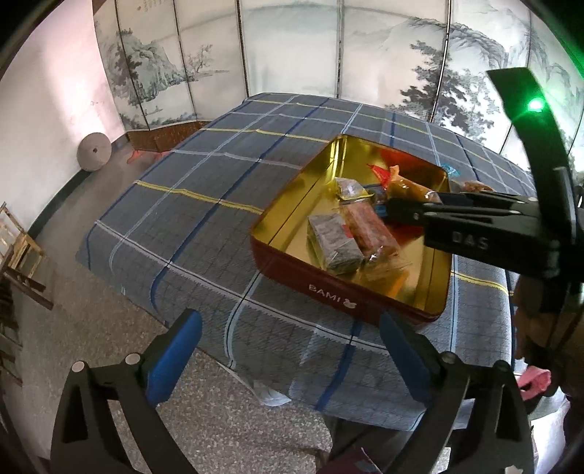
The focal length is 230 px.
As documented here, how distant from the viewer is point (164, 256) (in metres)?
0.24

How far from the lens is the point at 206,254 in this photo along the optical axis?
0.786 ft

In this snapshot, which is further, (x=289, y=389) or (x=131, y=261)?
(x=131, y=261)

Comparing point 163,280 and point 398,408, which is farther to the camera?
point 163,280

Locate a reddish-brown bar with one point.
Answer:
(371, 231)

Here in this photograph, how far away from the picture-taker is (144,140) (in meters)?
1.56

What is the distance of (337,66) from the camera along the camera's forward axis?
32.81 inches

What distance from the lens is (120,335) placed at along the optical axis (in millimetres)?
744

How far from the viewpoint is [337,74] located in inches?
34.23

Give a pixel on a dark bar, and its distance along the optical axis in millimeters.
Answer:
[334,244], 207 millimeters

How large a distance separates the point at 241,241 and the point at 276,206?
0.06 meters

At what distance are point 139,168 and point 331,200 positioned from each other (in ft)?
6.93

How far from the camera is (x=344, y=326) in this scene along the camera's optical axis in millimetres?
189

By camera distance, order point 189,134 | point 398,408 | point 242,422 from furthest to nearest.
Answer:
point 189,134
point 242,422
point 398,408

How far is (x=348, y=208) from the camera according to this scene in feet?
0.81

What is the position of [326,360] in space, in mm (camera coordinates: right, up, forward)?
(30, -94, 170)

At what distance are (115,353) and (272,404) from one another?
28.64 inches

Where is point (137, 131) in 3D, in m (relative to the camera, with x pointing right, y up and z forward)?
(-1.408, 1.065, 1.490)

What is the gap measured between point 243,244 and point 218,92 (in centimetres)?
135.1
